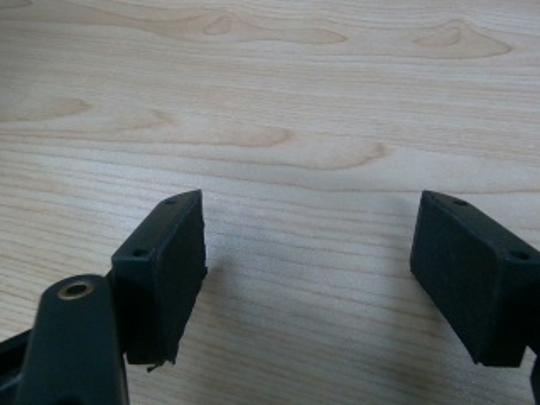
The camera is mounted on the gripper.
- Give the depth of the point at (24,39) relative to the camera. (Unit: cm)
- 17.5 cm
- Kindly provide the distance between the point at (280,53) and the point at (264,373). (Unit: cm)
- 12.4 cm
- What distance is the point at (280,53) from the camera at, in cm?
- 15.6 cm
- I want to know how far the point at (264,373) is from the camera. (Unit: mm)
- 94 mm
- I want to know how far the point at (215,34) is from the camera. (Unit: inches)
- 6.5 in
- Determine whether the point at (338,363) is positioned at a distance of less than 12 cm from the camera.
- Yes
